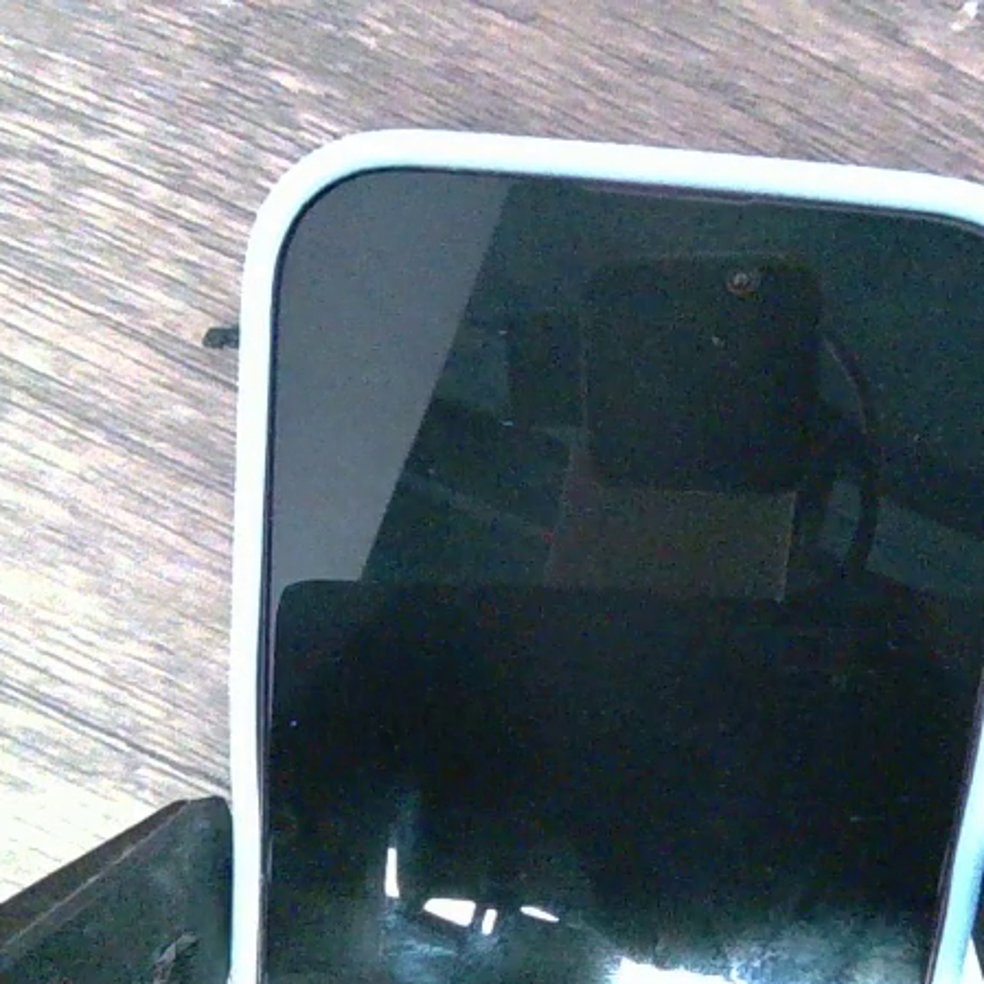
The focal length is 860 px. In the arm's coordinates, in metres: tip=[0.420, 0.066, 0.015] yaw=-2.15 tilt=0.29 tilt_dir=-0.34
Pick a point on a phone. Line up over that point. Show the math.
Phone: pixel (654, 459)
Going straight down, the gripper lands at: (601, 846)
Gap right in the picture: about 0.005 m
Gap up in the picture: about 0.043 m
Picture right, in the arm's axes = (cos(yaw), sin(yaw)) = (cos(-2.15), sin(-2.15)) = (-0.547, -0.837)
Picture up, in the arm's axes = (-sin(yaw), cos(yaw)) = (0.837, -0.547)
Move = gap right * picture right + gap up * picture up = 0.005 * (-0.547, -0.837) + 0.043 * (0.837, -0.547) = (0.033, -0.028) m
Target = tip + move = (0.420, 0.066) + (0.033, -0.028) = (0.453, 0.038) m
Distance to move = sqrt(0.033^2 + (-0.028)^2) = 0.043 m
Lined up to begin with (within 0.02 m)? 0.043 >= 0.02, so no
